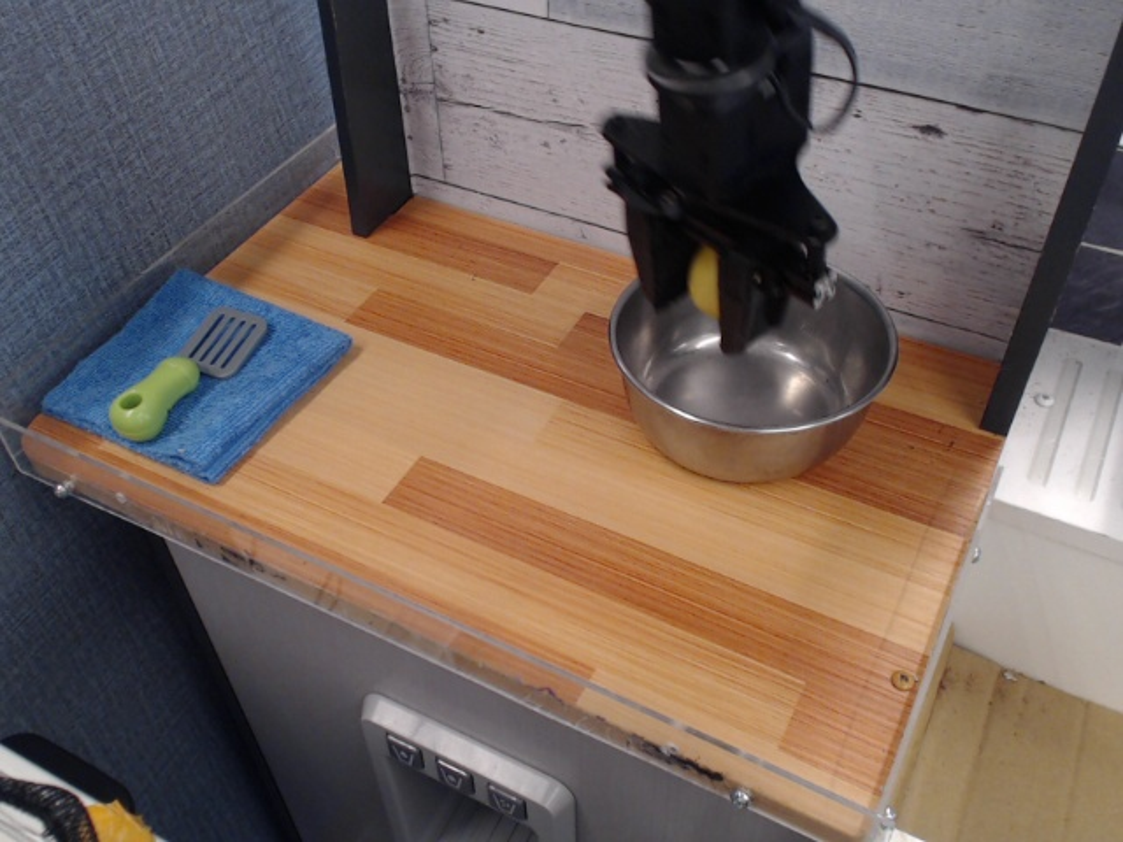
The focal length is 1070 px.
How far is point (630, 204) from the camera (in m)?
0.387
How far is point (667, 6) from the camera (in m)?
0.314
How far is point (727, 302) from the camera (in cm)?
37.5
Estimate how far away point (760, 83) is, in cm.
32.4
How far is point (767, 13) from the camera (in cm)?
30.7
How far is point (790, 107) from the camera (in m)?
0.351
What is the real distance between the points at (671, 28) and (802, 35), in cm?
4.6
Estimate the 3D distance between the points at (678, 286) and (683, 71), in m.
0.109
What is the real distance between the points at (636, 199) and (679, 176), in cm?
2.9
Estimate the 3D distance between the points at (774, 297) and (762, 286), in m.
0.029
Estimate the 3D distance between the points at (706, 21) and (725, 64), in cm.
1.4
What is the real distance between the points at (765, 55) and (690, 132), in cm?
3.3
